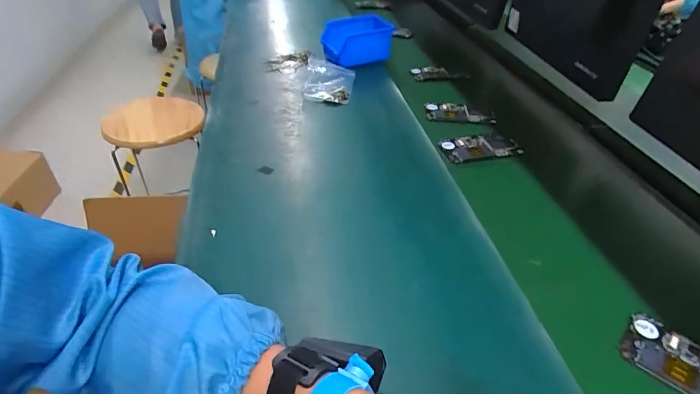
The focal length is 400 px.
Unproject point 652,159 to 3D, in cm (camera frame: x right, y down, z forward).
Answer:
(49.2, -6.2, 65.0)

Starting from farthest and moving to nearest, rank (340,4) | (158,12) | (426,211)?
(158,12)
(340,4)
(426,211)

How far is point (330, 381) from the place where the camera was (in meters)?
0.26

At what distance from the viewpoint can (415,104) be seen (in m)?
0.74

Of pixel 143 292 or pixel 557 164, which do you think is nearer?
pixel 143 292

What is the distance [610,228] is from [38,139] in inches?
71.06

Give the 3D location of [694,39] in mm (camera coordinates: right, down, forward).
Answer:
(454, -208, 526)

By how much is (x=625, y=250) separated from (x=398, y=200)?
471mm

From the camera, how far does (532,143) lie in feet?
2.51

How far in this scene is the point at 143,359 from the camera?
29.4 cm

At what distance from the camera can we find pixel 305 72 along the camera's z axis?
79.7 cm

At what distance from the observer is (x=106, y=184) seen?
5.088ft

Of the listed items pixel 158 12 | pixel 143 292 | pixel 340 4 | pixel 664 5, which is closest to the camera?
pixel 143 292

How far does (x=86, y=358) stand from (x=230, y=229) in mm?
212

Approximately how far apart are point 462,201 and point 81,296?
0.38 meters

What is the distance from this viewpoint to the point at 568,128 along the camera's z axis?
718 millimetres

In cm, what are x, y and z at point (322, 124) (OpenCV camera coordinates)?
(-4.6, -12.1, 67.1)

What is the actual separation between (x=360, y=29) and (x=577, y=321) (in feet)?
2.18

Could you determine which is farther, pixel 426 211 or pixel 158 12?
pixel 158 12

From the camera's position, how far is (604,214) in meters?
0.72

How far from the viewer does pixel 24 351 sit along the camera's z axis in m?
0.27

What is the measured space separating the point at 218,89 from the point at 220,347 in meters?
0.58

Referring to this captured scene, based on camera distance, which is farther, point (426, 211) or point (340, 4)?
point (340, 4)
